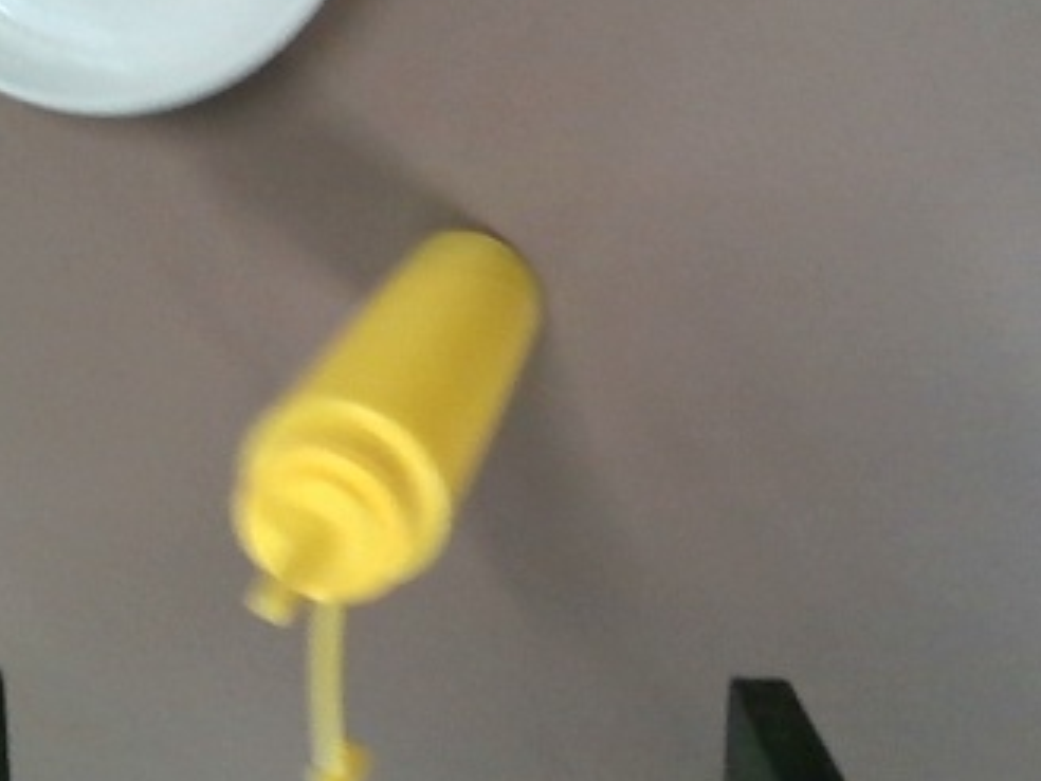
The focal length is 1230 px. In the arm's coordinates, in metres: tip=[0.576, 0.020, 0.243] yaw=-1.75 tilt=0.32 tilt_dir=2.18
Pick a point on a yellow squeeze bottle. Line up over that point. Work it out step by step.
Yellow squeeze bottle: pixel (363, 461)
Where the gripper would land: (589, 193)
Offset right in the image ≈ -0.034 m
Offset up in the image ≈ -0.024 m
Image right, in the arm's axes = (cos(yaw), sin(yaw)) = (cos(-1.75), sin(-1.75)) = (-0.178, -0.984)
Image up, in the arm's axes = (-sin(yaw), cos(yaw)) = (0.984, -0.178)
Move = offset right · image right + offset up · image up = -0.034 · (-0.178, -0.984) + (-0.024) · (0.984, -0.178) = (-0.018, 0.038) m
New position = tip + move = (0.576, 0.020) + (-0.018, 0.038) = (0.558, 0.058) m
Length of the move = √((-0.018)² + 0.038²) = 0.042 m
Lined up before moving (within 0.02 m)? 0.042 ≥ 0.02, so no
